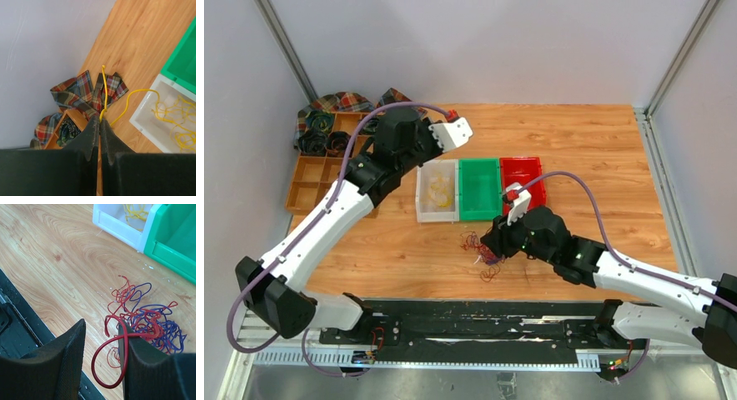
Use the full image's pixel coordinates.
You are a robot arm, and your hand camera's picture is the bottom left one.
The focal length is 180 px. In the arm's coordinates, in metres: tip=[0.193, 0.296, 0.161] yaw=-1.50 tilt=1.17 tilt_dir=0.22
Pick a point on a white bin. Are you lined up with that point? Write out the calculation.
White bin: pixel (121, 228)
Going straight down, the gripper lands at: (134, 337)
Error right in the image ≈ -0.007 m
Error up in the image ≈ 0.173 m
Image right, in the arm's axes = (cos(yaw), sin(yaw)) = (cos(-1.50), sin(-1.50)) = (0.071, -0.997)
Image up, in the arm's axes = (-sin(yaw), cos(yaw)) = (0.997, 0.071)
Move = error right · image right + error up · image up = -0.007 · (0.071, -0.997) + 0.173 · (0.997, 0.071) = (0.172, 0.019) m
Target = tip + move = (0.193, 0.296) + (0.172, 0.019) = (0.365, 0.315) m
Length of the move = √(0.172² + 0.019²) = 0.173 m
Lined up (within 0.02 m)? 0.173 ≥ 0.02, so no
